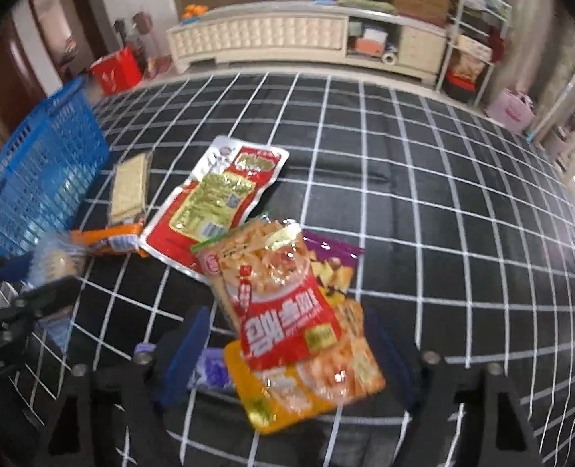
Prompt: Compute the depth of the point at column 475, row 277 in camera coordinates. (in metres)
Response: About 0.168 metres from the camera.

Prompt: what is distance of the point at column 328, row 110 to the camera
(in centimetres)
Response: It's about 28.1 centimetres away.

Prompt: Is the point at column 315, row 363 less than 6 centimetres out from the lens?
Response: No

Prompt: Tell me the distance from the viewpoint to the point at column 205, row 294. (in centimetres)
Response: It's 17.5 centimetres away.

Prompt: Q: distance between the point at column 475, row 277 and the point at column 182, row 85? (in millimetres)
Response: 507 millimetres

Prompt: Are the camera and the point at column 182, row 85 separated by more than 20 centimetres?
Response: Yes

